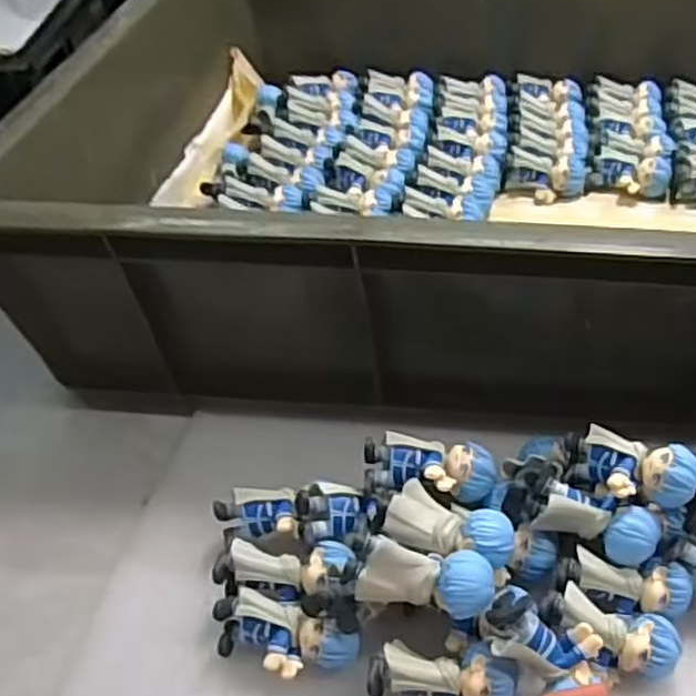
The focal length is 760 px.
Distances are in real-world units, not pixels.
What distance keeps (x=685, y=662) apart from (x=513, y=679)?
8.4 cm

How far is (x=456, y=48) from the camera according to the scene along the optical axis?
0.728 m

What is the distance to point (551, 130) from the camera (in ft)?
2.045

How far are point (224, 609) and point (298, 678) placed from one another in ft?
0.147

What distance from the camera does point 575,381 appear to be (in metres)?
0.445

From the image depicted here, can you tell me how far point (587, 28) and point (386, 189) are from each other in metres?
0.287

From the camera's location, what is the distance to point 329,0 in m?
0.728

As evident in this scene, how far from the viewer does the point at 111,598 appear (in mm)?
384

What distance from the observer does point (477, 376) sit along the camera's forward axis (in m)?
0.464

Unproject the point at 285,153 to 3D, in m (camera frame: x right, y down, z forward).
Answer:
(-0.036, -0.135, 0.637)

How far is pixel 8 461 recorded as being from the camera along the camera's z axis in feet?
1.548

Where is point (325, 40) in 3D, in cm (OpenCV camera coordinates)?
(-0.6, -25.1, 74.3)

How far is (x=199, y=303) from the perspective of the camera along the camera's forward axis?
480mm

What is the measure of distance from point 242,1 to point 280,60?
5.1 cm

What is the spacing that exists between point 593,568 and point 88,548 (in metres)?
0.260

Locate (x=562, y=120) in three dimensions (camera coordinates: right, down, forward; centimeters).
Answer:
(17.7, -17.4, 63.3)

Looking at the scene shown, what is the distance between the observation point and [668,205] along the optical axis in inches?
22.41

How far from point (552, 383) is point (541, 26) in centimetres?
41.0
